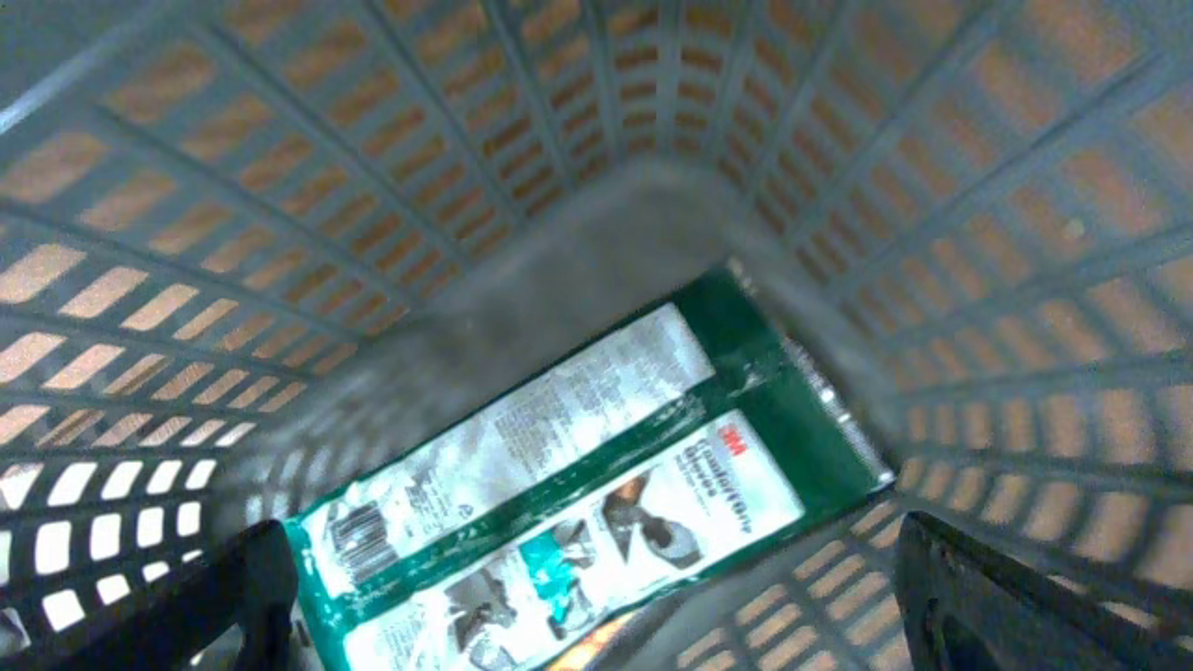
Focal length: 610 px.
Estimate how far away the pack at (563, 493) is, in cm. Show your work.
Physical size ≈ 13.1 cm
Edge pixels: (506, 396), (631, 607)
Apparent size = sqrt((631 - 506)^2 + (607 - 396)^2) = 245 px
Distance from the camera = focal length * physical size / apparent size = 610 * 13.1 / 245 = 32.6 cm
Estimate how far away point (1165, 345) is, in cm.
16.0
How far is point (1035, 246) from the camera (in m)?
0.179
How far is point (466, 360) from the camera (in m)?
0.351
